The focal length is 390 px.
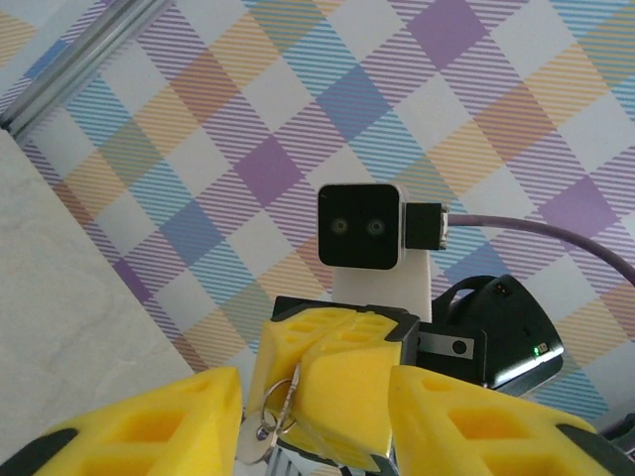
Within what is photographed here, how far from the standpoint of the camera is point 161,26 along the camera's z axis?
2.110ft

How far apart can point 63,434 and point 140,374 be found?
21.63 inches

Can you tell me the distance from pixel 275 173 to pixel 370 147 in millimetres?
163

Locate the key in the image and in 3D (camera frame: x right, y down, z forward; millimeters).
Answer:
(258, 447), at (-14, 55, 103)

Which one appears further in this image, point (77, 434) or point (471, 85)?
point (471, 85)

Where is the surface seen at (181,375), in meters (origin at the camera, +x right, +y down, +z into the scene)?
(-0.208, 0.217, 0.618)

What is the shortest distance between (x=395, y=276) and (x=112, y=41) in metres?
0.68

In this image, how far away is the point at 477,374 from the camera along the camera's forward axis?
0.17 meters

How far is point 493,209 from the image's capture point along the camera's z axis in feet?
2.05

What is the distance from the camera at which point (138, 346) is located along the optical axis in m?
0.58

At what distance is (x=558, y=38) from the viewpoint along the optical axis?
580 mm

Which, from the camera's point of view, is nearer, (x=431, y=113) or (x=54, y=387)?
(x=54, y=387)

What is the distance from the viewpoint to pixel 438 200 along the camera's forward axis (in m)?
0.63

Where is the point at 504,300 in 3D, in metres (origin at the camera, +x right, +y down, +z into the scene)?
(0.114, 0.037, 0.230)

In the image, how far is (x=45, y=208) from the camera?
590 millimetres

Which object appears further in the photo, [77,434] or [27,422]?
[27,422]

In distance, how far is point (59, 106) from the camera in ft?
2.21

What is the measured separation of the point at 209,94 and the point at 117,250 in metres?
0.32
